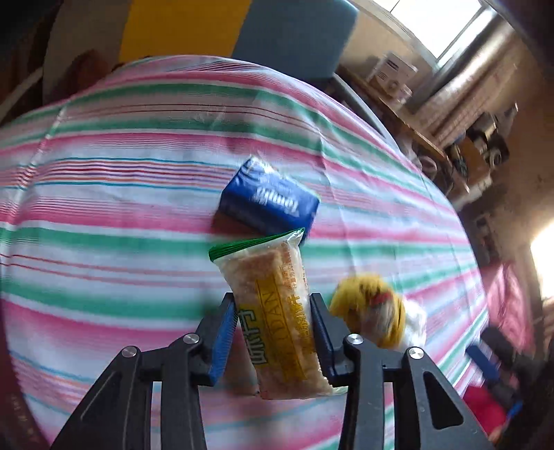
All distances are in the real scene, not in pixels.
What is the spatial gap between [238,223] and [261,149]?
9.6cm

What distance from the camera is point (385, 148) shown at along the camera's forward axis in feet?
1.09

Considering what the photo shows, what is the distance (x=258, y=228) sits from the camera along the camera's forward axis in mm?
166

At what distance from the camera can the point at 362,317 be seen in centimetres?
13.4

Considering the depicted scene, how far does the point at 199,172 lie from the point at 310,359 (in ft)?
0.54

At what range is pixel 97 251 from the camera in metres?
0.11

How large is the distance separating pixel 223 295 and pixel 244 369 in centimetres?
5.3

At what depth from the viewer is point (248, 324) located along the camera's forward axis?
0.10 meters

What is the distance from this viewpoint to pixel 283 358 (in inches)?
3.78

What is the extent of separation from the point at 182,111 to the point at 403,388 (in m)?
0.27

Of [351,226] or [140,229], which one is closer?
[140,229]

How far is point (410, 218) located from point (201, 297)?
0.32 metres

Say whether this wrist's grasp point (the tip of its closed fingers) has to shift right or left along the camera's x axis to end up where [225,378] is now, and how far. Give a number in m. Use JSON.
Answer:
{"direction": "left", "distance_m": 0.030}

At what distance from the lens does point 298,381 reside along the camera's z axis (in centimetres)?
9.2

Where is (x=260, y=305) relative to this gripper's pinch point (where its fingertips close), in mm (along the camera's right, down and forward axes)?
(-6, -3, -29)

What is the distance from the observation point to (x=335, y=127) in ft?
0.87

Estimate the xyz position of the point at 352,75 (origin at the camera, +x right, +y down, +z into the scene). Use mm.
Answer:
(361, -753, 698)

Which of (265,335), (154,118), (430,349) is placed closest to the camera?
(265,335)

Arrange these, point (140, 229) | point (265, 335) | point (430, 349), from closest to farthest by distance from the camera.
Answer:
point (265, 335), point (140, 229), point (430, 349)

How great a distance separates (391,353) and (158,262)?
144 millimetres

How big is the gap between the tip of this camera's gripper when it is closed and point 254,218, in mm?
61

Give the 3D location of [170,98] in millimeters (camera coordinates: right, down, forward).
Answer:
(-111, -155, 171)

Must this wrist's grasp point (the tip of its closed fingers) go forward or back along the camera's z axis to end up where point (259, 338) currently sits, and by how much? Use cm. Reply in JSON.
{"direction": "back", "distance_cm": 3.0}

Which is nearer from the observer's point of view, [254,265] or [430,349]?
[254,265]

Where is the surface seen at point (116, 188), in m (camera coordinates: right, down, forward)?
(-0.128, -0.044, 0.135)

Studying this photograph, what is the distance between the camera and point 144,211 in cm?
13.9

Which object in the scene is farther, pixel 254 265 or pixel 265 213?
pixel 265 213
